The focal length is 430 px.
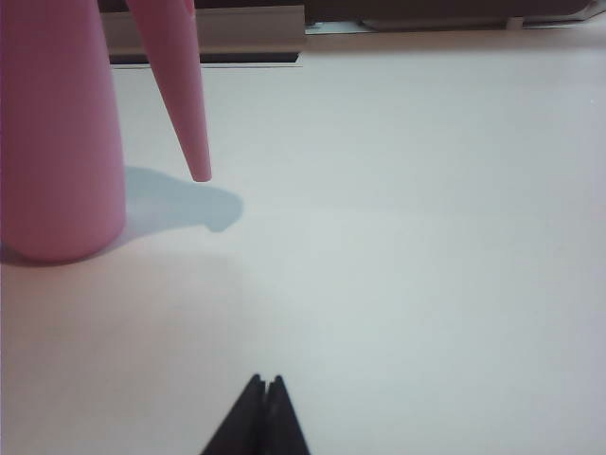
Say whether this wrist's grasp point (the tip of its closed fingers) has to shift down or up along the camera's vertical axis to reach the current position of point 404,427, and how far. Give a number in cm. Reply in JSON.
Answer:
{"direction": "down", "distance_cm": 6.0}

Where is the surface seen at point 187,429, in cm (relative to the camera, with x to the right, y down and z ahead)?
(-6.0, 10.1, 21.4)

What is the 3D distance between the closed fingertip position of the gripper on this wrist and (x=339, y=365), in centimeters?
14.9

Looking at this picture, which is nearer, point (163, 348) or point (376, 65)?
point (163, 348)

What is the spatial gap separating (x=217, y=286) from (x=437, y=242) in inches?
6.24

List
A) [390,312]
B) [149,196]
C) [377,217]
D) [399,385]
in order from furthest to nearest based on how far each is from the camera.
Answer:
[149,196] → [377,217] → [390,312] → [399,385]

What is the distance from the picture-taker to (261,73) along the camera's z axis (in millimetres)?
602

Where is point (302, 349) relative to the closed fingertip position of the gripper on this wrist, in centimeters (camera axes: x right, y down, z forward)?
(0.6, 3.3, 15.0)

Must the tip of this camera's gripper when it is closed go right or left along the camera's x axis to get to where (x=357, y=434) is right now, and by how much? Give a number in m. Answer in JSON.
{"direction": "right", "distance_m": 0.032}

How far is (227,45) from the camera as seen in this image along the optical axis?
72.5 cm

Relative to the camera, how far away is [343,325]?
0.845 feet

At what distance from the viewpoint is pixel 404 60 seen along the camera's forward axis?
610 mm

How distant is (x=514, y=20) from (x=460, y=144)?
1.325ft

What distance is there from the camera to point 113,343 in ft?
0.844

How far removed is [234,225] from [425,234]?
0.146m

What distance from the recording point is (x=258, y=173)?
39.6 cm

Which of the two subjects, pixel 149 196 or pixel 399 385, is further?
pixel 149 196

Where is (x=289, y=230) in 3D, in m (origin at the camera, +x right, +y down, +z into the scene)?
(-0.015, 0.004, 0.329)

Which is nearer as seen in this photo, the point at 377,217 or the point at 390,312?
the point at 390,312

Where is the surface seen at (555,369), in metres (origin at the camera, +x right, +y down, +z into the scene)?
(0.130, 0.075, 0.228)

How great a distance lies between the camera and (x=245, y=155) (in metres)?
0.425

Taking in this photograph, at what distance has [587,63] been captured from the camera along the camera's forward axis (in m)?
0.559

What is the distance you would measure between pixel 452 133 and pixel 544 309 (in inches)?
8.95

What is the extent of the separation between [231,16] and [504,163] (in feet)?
1.701

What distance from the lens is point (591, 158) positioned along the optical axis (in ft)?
1.261

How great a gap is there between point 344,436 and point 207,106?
1.392 ft

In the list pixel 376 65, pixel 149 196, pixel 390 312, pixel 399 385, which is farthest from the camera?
pixel 376 65
